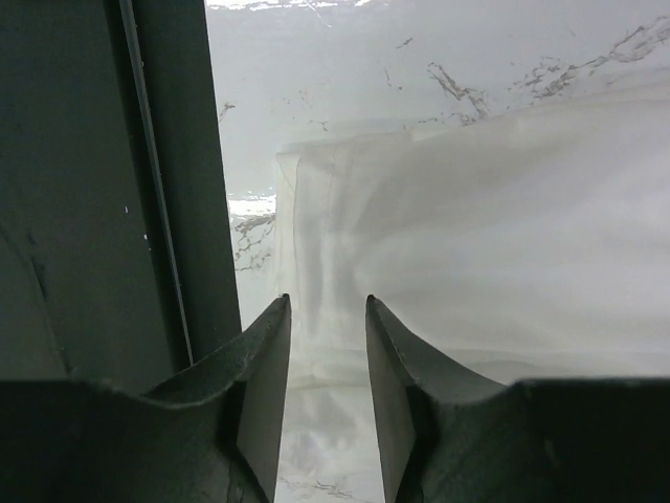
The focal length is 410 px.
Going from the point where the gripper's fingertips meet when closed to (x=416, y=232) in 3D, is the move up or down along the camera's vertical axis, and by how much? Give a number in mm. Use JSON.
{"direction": "up", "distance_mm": 30}

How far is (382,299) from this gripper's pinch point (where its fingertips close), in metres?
0.06

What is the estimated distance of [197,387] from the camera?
0.241ft

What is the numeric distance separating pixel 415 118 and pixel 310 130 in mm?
45

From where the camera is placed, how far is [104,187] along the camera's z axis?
0.617ft

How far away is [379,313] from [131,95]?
0.472 feet

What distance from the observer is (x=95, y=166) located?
18.5cm

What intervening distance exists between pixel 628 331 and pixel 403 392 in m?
0.18

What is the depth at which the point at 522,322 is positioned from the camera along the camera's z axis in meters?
0.20

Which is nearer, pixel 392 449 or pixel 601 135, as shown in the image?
pixel 392 449

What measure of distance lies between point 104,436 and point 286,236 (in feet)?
0.53

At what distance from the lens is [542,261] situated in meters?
0.19

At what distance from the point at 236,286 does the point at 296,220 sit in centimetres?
4.8

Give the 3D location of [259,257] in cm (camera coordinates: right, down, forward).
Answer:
(-3.6, 0.2, 19.9)

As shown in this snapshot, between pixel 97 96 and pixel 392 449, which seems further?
pixel 97 96

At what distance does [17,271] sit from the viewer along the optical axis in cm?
20.4

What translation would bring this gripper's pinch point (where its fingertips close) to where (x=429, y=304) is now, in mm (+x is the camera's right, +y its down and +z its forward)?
(49, 5, 52)

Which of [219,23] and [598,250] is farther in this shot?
[598,250]

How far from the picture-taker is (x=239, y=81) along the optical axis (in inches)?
6.71

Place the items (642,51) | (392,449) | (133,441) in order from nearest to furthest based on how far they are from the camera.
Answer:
(133,441) < (392,449) < (642,51)

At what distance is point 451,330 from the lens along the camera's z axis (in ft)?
0.67

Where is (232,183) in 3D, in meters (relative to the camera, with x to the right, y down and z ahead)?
(-0.046, -0.031, 0.186)

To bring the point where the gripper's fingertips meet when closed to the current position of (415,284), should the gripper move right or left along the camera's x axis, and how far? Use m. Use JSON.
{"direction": "right", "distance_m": 0.041}

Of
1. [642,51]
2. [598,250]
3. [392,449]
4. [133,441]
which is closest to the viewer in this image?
[133,441]

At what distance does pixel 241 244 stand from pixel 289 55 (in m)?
0.09

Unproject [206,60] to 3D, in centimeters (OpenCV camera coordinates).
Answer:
(-5.3, -8.0, 17.0)

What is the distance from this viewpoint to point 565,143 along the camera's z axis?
170 mm
